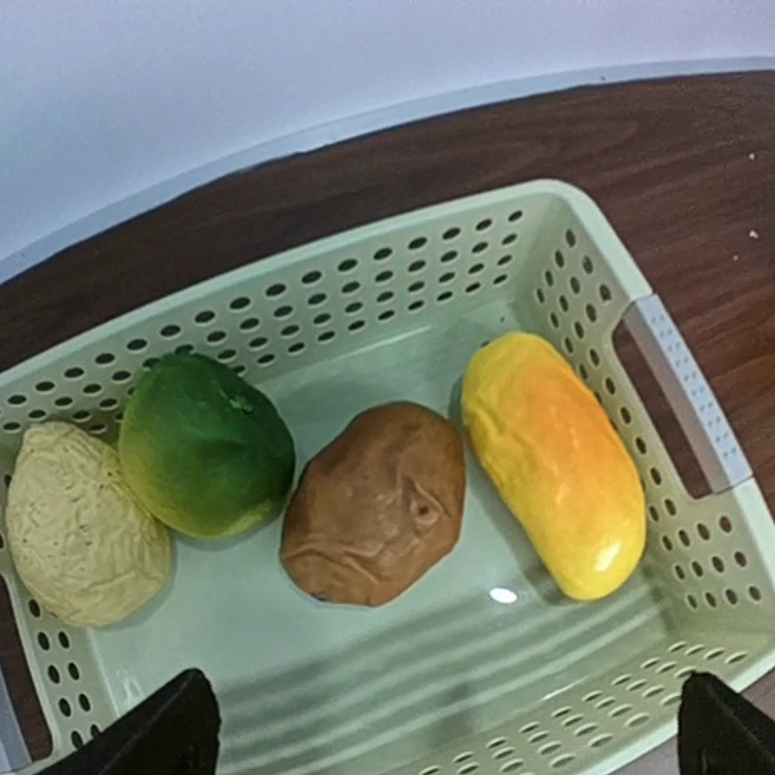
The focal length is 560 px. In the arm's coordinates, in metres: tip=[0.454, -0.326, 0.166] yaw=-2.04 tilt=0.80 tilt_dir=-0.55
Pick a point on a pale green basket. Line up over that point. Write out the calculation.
Pale green basket: pixel (478, 691)
Where the gripper would land: (420, 664)
Gap right in the picture ~ 0.026 m
Gap up in the picture ~ -0.012 m
Picture right, in the arm's axes = (cos(yaw), sin(yaw)) = (cos(-2.04), sin(-2.04)) = (-0.452, -0.892)
Picture up, in the arm's axes = (-sin(yaw), cos(yaw)) = (0.892, -0.452)
Move = gap right * picture right + gap up * picture up = 0.026 * (-0.452, -0.892) + (-0.012) * (0.892, -0.452) = (-0.022, -0.018) m
Target = tip + move = (0.454, -0.326) + (-0.022, -0.018) = (0.432, -0.344) m
Distance to move = sqrt((-0.022)**2 + (-0.018)**2) = 0.028 m
Lined up to begin with (within 0.02 m)? 0.028 >= 0.02, so no
